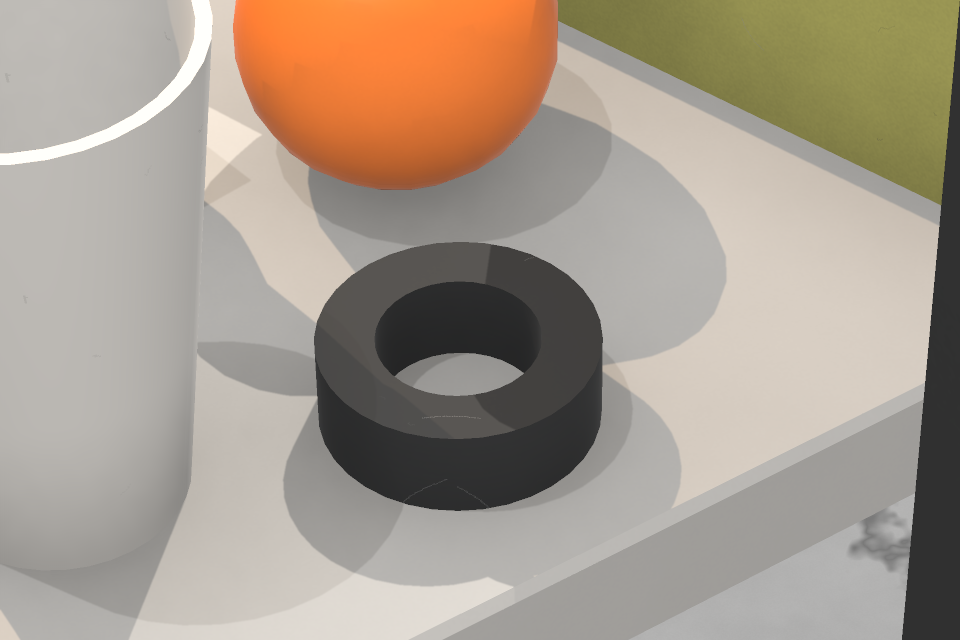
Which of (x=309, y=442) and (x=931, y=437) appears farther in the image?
(x=309, y=442)

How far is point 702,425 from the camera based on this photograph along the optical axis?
737 millimetres

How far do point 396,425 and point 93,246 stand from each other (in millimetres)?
85

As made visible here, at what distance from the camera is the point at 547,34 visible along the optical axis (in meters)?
0.767

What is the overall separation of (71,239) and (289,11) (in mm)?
121

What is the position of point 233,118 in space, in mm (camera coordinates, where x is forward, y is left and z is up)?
(807, 52, 43)

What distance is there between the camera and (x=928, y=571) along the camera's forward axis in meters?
0.321

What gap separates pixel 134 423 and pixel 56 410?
0.018 metres

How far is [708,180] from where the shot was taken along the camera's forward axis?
790mm

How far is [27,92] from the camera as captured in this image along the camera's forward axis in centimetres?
70.1

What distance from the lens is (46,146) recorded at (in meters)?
0.709

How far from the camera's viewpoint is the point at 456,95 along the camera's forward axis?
75.2 cm

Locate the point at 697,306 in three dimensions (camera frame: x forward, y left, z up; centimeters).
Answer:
(76.2, -4.3, 0.3)

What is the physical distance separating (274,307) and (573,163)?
75 millimetres

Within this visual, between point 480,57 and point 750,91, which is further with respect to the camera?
point 750,91

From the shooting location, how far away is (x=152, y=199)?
2.140ft

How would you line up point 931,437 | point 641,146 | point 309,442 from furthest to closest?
1. point 641,146
2. point 309,442
3. point 931,437

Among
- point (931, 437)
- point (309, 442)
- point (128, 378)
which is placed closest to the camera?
point (931, 437)

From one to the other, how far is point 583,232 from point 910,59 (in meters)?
0.075

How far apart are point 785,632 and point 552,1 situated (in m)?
1.108

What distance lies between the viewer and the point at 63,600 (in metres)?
0.705

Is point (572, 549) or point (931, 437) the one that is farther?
point (572, 549)

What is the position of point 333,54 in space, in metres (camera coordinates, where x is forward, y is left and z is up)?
(0.749, 0.029, 0.052)
